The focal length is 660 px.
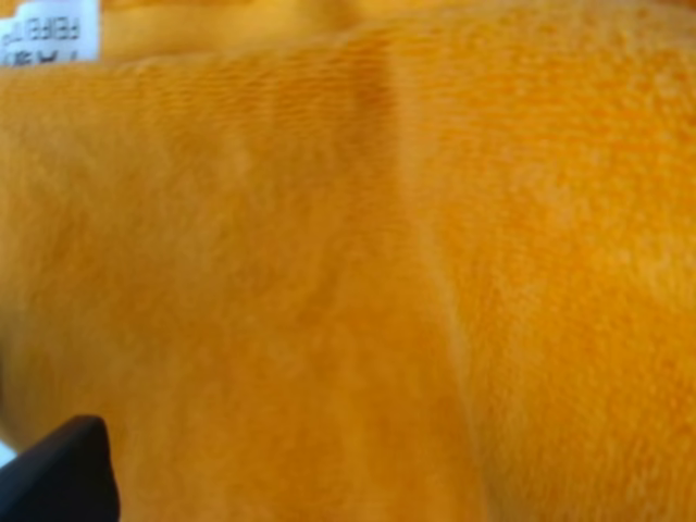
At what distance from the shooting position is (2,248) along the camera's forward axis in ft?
0.63

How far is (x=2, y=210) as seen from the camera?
7.53 inches

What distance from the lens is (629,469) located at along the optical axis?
0.484ft

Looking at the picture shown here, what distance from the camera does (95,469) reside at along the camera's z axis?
0.375 ft

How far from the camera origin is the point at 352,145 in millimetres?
174
